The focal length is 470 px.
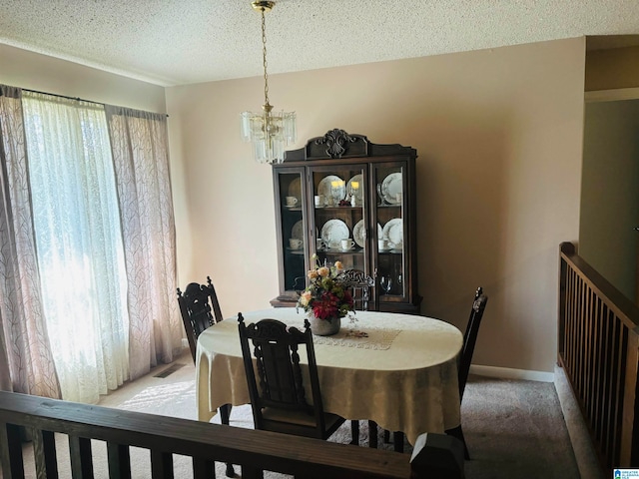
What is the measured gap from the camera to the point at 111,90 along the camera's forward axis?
385 centimetres

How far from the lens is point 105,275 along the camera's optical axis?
368cm

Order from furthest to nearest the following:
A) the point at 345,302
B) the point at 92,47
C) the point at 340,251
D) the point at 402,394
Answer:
the point at 340,251 > the point at 92,47 > the point at 345,302 > the point at 402,394

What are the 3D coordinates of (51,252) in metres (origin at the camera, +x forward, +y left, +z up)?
(3.27, 1.88, -0.09)

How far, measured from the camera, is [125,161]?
3859 millimetres

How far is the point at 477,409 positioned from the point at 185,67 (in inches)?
134

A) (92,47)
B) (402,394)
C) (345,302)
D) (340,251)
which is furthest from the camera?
(340,251)

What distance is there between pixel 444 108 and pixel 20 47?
119 inches

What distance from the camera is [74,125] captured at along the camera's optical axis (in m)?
3.42

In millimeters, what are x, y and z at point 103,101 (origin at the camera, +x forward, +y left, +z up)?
(3771, 1750, 1119)

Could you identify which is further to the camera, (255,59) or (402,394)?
(255,59)

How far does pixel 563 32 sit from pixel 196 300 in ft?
10.0

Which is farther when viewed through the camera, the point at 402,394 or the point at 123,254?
the point at 123,254

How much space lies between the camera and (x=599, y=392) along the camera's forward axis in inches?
86.8

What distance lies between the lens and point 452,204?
370 cm

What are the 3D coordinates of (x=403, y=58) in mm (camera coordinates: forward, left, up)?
(3678, -666, 1430)

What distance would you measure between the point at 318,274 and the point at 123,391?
2207 mm

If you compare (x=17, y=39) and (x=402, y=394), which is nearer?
(x=402, y=394)

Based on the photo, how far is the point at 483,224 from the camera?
3.64 m

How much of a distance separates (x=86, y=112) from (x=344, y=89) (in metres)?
2.03

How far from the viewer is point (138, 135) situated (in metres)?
4.01

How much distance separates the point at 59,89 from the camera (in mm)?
3396

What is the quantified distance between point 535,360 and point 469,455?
4.24ft
